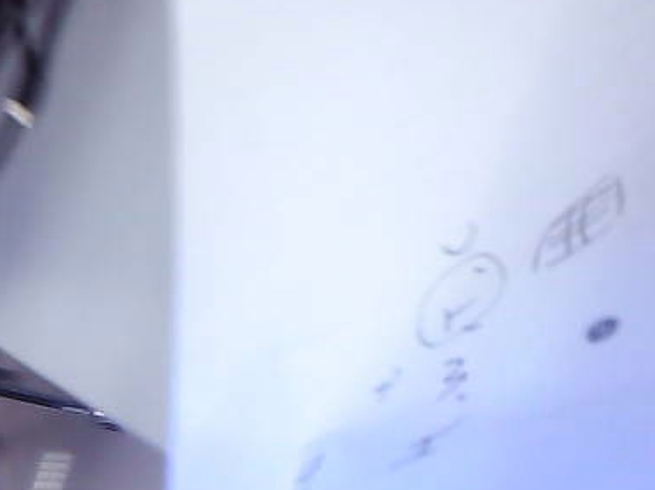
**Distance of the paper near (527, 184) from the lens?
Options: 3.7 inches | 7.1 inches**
7.1 inches

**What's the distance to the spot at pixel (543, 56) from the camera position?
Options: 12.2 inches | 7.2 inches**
7.2 inches

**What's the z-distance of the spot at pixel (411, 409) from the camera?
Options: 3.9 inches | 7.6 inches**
7.6 inches

